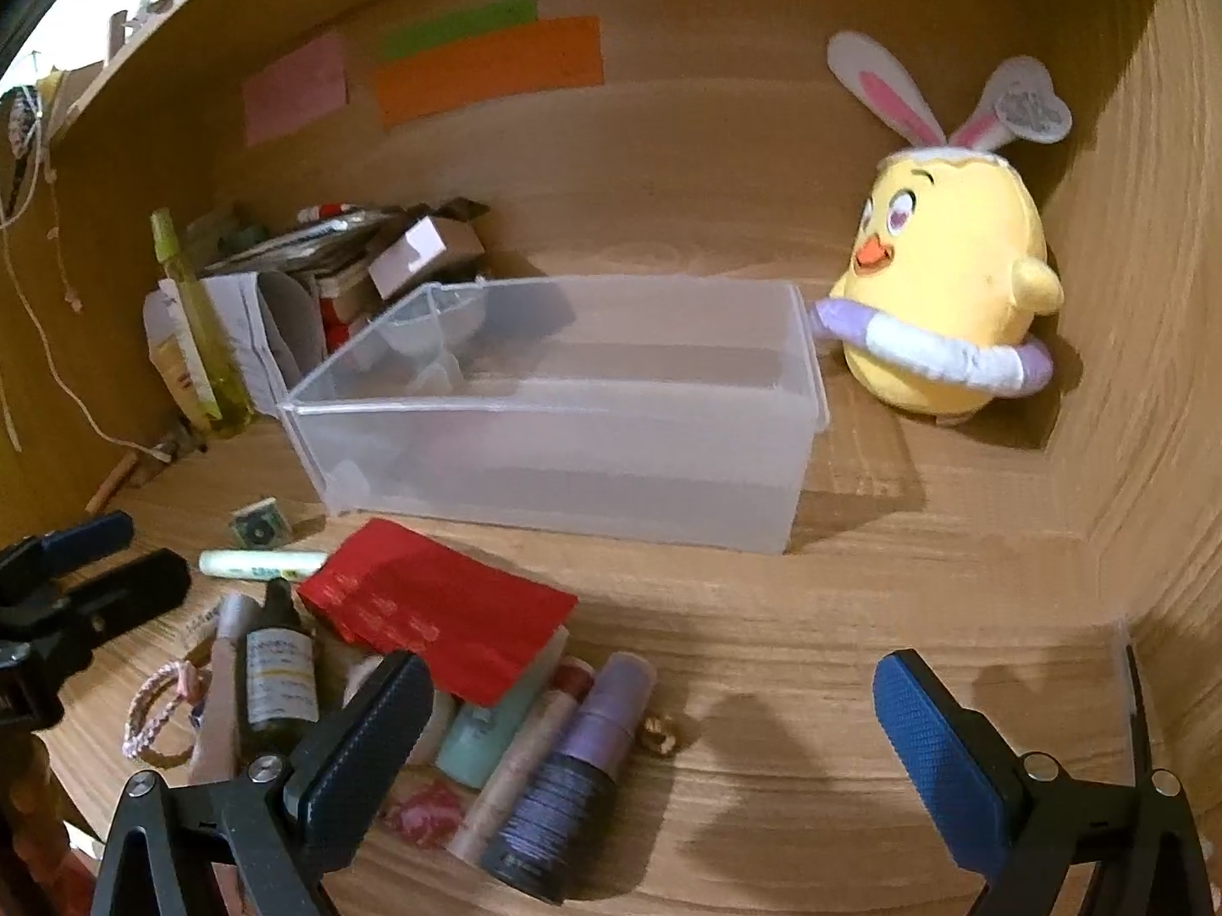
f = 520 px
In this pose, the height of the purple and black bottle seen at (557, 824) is 2.8 centimetres.
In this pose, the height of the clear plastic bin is 7.6 centimetres.
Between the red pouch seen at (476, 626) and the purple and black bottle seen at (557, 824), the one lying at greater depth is the red pouch.
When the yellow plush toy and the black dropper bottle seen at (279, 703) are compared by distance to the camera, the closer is the black dropper bottle.
